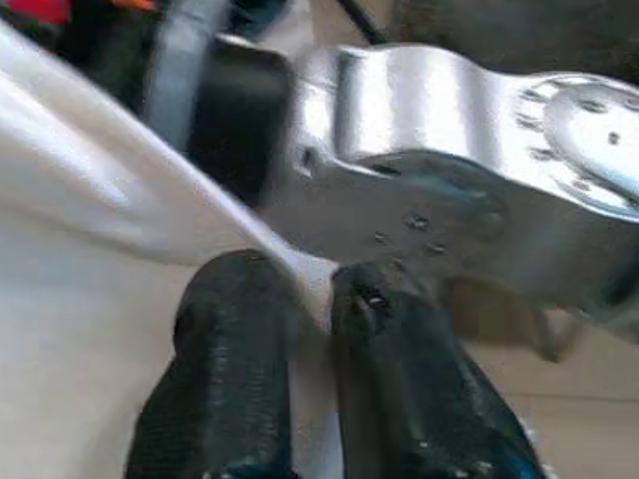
How far do you reckon the spot at pixel <152, 28> is from the spot at pixel <224, 400>?
[A] 19 inches [B] 10 inches [C] 37 inches [D] 5 inches
-> D
how far between the spot at pixel <536, 118> and the spot at pixel <63, 196>
[A] 37 inches [B] 5 inches [C] 10 inches [D] 19 inches
-> B
Judging from the image, how far is the spot at pixel <343, 413> from the spot at pixel <634, 203>?
[A] 5 inches [B] 3 inches
-> A
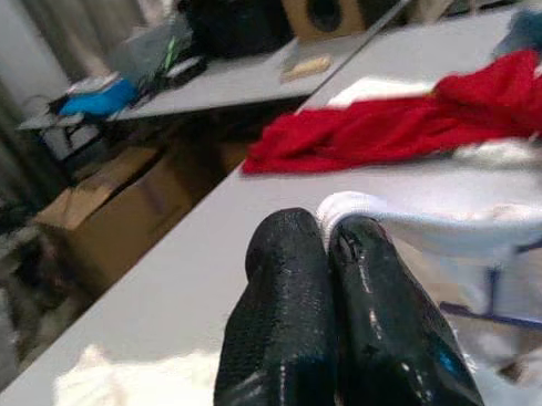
How far do you reckon the spot at pixel <510, 110> is from the spot at pixel <517, 402>?
[A] 26 inches [B] 14 inches
-> B
how far between the spot at pixel <181, 403> and the spot at pixel <96, 336>
[A] 7 inches [B] 11 inches [C] 15 inches
-> A
Judging from the image, how far is the spot at pixel <411, 118> from the spot at pixel <254, 181>?
[A] 10 inches [B] 21 inches
-> A
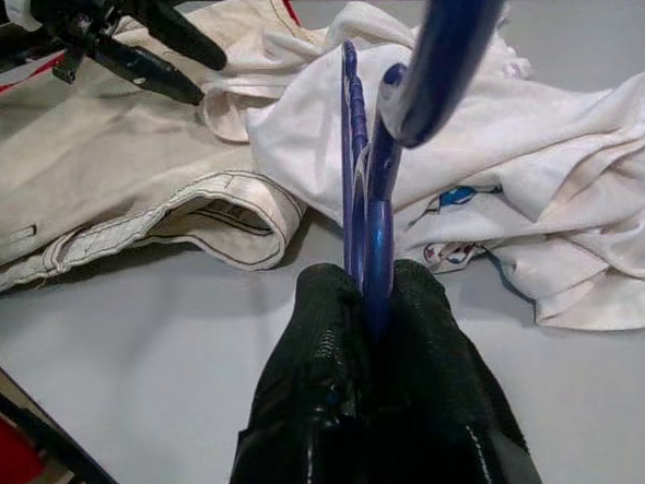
How far do you reckon the spot at pixel <585, 388> is from the spot at pixel <504, 257>?
[A] 3 inches [B] 1 inch
-> A
how far between the spot at pixel <640, 118> and the spot at pixel <63, 233>
[A] 14 inches [B] 29 inches [C] 6 inches [D] 61 inches
-> A
Judging from the image, how far is the spot at pixel <537, 382> from the spot at pixel <174, 293>?
[A] 3 inches [B] 8 inches [C] 14 inches [D] 5 inches
-> B
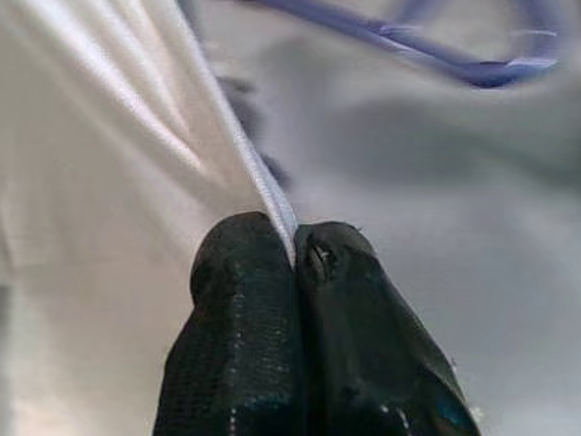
How far do you reckon the spot at pixel <230, 339> is from the spot at pixel <56, 376>?
[A] 3 inches [B] 6 inches [C] 2 inches [D] 9 inches
-> D
how far between the spot at pixel <244, 72> and the spot at pixel <52, 429>
[A] 3 inches [B] 9 inches [C] 2 inches [D] 5 inches
-> B
Judging from the image, how far is the spot at pixel <102, 24> from the spot at pixel <289, 175>?
[A] 8 inches [B] 19 inches [C] 12 inches
-> A
